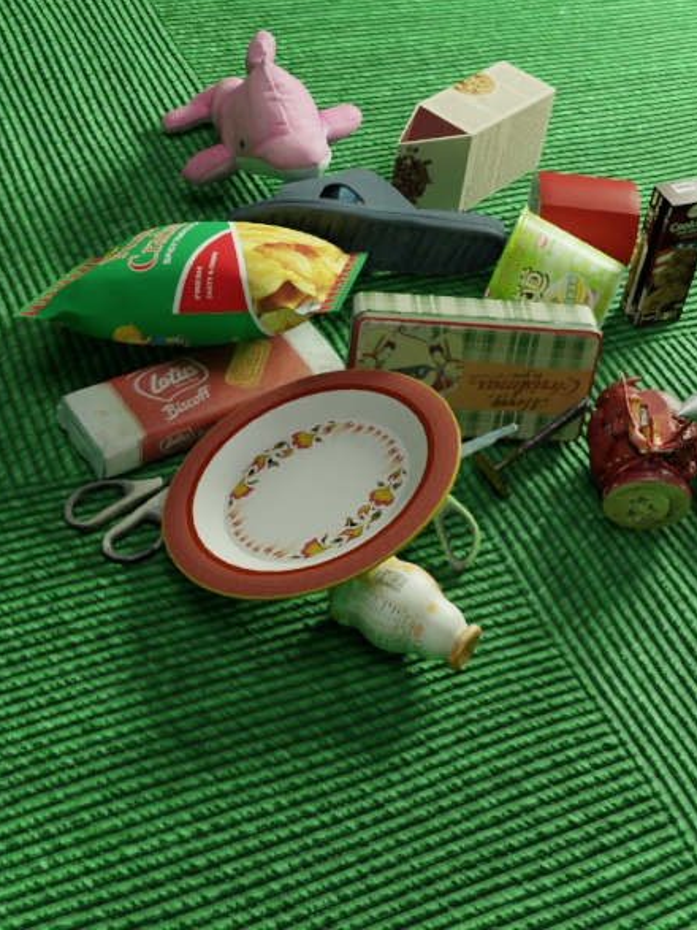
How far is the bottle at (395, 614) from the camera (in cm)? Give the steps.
Edges: (336, 585), (462, 668)
Actual span ≈ 10.6 cm
Span in pixels = sqrt((462 - 336)^2 + (668 - 585)^2) = 151 px
Focal length ≈ 1450 px
Distance from the camera = focal length * actual span / span in pixels = 1450 * 10.6 / 151 = 101.8 cm
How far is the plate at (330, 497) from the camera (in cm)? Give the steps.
Edges: (168, 555), (453, 414)
Actual span ≈ 23.4 cm
Span in pixels = sqrt((453 - 168)^2 + (555 - 414)^2) = 318 px
Distance from the camera = focal length * actual span / span in pixels = 1450 * 23.4 / 318 = 106.7 cm
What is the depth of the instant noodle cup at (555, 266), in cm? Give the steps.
Edges: (503, 250), (614, 300)
Actual span ≈ 11.1 cm
Span in pixels = sqrt((614 - 503)^2 + (300 - 250)^2) = 122 px
Distance from the camera = focal length * actual span / span in pixels = 1450 * 11.1 / 122 = 131.9 cm
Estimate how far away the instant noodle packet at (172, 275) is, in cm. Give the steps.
Edges: (30, 302), (344, 300)
Actual span ≈ 26.0 cm
Span in pixels = sqrt((344 - 30)^2 + (302 - 300)^2) = 314 px
Distance from the camera = focal length * actual span / span in pixels = 1450 * 26.0 / 314 = 120.1 cm
